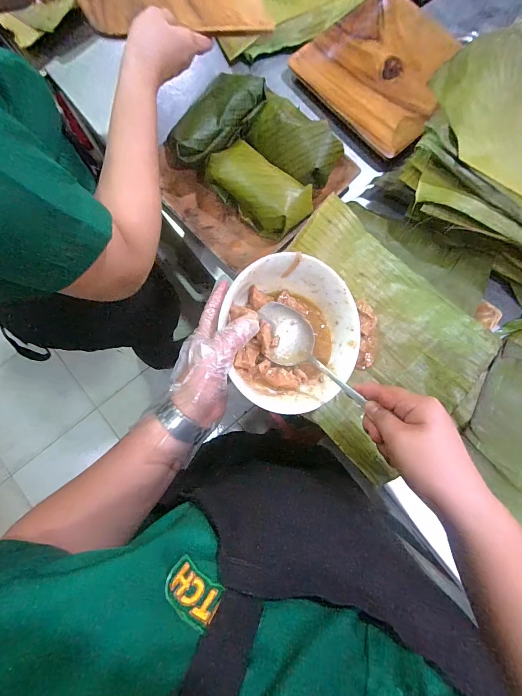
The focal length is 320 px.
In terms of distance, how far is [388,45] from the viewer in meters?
0.592

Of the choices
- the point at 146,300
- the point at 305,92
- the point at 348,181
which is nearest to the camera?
the point at 348,181

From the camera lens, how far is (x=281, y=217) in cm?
45.7

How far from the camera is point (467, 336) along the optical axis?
460mm

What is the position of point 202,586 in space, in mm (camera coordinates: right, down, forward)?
(-32, 131, 178)

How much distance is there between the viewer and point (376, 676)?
159 millimetres

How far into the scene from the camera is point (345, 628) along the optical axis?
0.177 metres

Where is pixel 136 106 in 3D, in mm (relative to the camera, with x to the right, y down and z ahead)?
(-135, -261, 351)

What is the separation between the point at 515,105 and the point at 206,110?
42.6cm

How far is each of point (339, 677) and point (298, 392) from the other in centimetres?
25.3

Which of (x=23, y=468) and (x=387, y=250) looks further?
(x=23, y=468)

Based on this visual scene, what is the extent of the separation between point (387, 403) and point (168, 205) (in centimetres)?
42.2

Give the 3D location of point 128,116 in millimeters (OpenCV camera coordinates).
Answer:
(-143, -249, 349)

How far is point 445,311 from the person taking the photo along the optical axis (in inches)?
18.73

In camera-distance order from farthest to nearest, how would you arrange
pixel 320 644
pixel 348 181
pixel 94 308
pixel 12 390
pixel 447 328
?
1. pixel 12 390
2. pixel 94 308
3. pixel 348 181
4. pixel 447 328
5. pixel 320 644

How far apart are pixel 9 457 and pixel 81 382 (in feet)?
1.522

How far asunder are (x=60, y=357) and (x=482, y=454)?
1.476 metres

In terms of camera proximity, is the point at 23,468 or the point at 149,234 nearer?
the point at 149,234

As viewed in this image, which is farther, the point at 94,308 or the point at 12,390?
the point at 12,390

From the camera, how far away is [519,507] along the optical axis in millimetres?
414

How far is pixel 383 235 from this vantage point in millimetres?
489

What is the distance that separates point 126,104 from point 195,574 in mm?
435

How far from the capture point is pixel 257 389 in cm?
37.0
